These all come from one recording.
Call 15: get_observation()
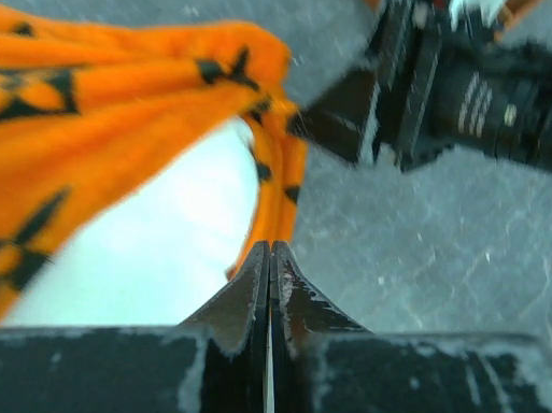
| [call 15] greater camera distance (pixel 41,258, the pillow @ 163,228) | the pillow @ 163,228 |
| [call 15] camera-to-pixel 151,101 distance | 8.0 inches |
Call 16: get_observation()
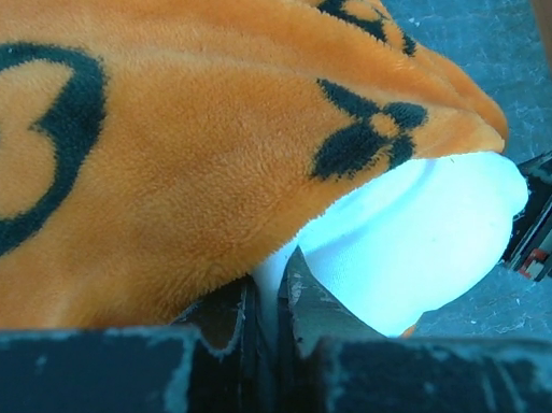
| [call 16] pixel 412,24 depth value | 16.4 inches |
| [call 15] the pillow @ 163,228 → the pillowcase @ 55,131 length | 2.5 inches |
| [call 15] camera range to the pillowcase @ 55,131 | 6.9 inches |
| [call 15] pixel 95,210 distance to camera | 6.8 inches |
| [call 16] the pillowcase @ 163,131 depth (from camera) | 5.0 inches |
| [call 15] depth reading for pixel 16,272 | 5.7 inches |
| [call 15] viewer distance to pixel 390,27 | 8.5 inches |
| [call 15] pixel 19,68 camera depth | 7.6 inches |
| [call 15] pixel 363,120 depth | 9.7 inches |
